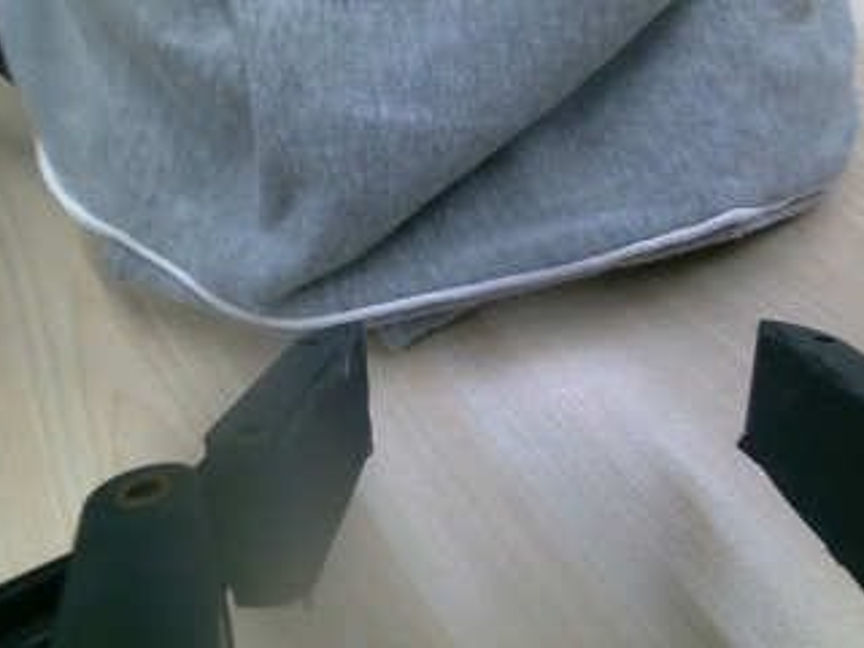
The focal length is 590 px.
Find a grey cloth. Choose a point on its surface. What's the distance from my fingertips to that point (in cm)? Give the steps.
Where the fingertips would meet: pixel (552, 357), depth ≈ 11.2 cm
Grey cloth: pixel (333, 163), depth ≈ 12.5 cm
Forward = object depth - fingertip depth = 12.5 - 11.2 = 1.3 cm
Right of the fingertips ≈ -4.6 cm
Down from the fingertips ≈ -4.1 cm
Distance = sqrt(forward^2 + right^2 + down^2) = sqrt(1.3^2 + (-4.6)^2 + (-4.1)^2) = 6.3 cm
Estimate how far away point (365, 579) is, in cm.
12.6
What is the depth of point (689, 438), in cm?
13.6
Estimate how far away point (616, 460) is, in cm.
13.5
